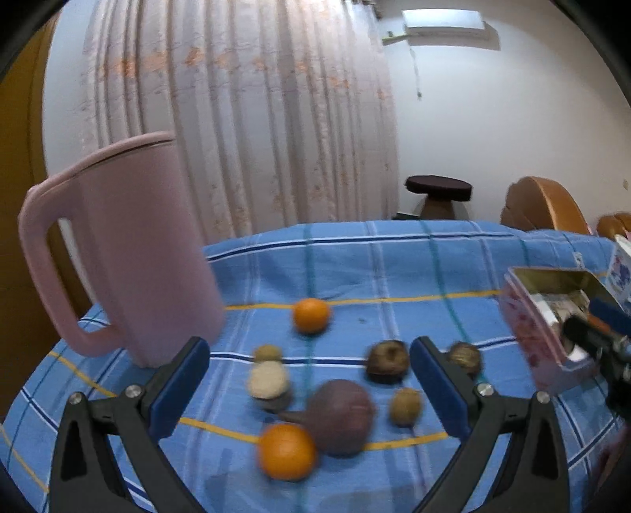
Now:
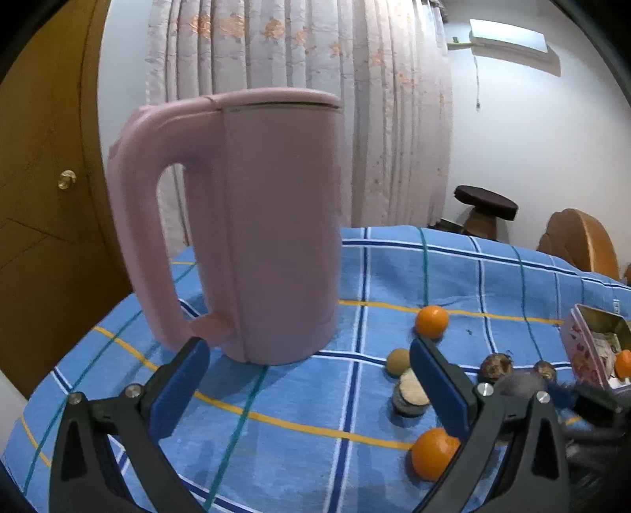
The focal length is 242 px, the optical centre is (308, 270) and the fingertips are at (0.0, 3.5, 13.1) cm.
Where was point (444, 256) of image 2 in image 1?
[330, 246]
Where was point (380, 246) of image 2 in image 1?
[264, 250]
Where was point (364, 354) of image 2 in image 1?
[238, 353]
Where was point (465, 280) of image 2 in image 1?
[356, 267]
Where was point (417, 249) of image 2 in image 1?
[300, 245]
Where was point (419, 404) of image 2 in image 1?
[264, 398]
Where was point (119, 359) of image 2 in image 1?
[59, 373]
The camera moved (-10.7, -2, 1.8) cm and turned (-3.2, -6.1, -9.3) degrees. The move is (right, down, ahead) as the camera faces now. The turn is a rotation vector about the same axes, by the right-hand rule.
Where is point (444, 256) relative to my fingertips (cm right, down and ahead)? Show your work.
Same point in image 1: (330, 246)
Lens distortion: too large to triangulate
Depth by eye ≈ 26.5 cm
Right of the camera ≈ 16.9 cm
Down from the camera ≈ -1.7 cm
From the fingertips = (right, down, depth) - fingertips = (16.9, -1.7, 26.5) - (0.0, 3.5, 13.1) = (16.9, -5.2, 13.4) cm
Between the fingers? no
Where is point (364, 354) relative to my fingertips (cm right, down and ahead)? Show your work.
Same point in image 1: (238, 353)
Lens distortion: too large to triangulate
Depth by eye ≈ 21.0 cm
Right of the camera ≈ 5.1 cm
Down from the camera ≈ 7.8 cm
From the fingertips = (right, down, depth) - fingertips = (5.1, 7.8, 21.0) - (0.0, 3.5, 13.1) = (5.1, 4.3, 7.9) cm
Between the fingers? no
